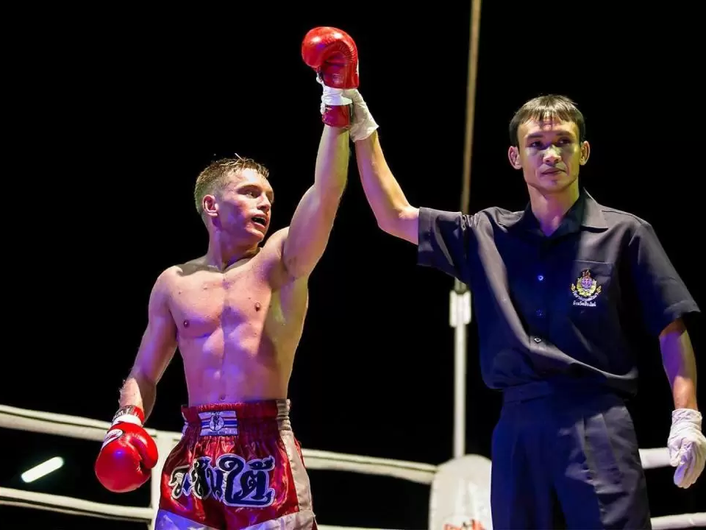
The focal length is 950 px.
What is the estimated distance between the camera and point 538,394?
6.30 ft

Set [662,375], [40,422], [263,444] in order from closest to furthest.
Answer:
[263,444] → [40,422] → [662,375]

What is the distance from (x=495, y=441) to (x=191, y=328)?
2.73ft

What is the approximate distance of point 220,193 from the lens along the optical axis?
2.56 meters

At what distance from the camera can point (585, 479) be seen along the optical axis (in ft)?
6.03

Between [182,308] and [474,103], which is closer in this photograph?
[182,308]

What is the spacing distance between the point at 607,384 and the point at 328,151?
839 mm

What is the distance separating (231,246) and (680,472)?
1.25 meters

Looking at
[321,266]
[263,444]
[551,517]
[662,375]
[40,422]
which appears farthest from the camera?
[321,266]

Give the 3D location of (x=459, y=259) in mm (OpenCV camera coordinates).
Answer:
(242, -13, 2157)

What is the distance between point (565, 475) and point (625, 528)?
15 cm

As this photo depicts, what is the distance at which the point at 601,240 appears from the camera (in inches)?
80.5

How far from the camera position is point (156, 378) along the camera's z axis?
247 centimetres

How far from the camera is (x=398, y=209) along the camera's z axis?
220 centimetres

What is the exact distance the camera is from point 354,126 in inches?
89.1

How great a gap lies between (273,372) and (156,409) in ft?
13.2

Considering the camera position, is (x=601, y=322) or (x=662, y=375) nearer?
(x=601, y=322)

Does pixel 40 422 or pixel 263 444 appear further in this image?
pixel 40 422

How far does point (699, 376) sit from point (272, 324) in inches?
167

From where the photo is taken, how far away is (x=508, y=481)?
1901 millimetres

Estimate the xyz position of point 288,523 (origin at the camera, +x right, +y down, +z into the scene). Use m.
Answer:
(-0.14, 0.58, 2.11)

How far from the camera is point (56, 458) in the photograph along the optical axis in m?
3.39

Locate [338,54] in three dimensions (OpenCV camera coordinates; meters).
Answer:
(-0.03, -0.49, 2.22)
